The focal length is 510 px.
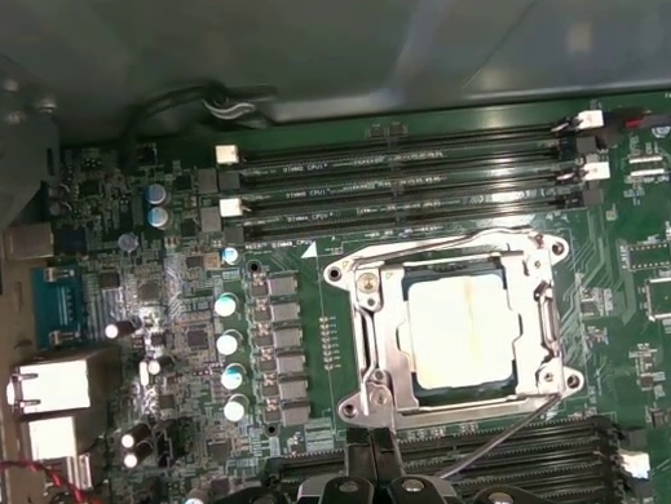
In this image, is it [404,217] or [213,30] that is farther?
[404,217]

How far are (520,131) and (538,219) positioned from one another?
3.8 cm

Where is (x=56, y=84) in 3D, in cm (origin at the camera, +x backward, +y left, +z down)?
(-14.9, 8.2, -4.9)

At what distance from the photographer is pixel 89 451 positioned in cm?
19.5

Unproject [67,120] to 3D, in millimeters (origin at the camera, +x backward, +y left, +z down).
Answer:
(-180, 94, -46)

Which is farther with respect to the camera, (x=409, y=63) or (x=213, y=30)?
(x=409, y=63)

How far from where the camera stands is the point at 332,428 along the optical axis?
0.688ft

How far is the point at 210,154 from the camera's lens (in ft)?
0.686

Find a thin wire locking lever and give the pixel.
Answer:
(504, 433)

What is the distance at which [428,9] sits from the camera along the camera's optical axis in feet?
0.419

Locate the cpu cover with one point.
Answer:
[382, 321]

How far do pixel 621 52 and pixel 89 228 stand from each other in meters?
0.209

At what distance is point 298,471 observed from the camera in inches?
8.13

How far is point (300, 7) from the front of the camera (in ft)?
0.405

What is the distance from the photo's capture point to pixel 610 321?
213 mm

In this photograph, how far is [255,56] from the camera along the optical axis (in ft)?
0.497

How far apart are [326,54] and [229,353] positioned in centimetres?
11.7

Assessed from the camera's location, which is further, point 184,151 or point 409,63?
point 184,151

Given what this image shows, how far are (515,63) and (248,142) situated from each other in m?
0.106
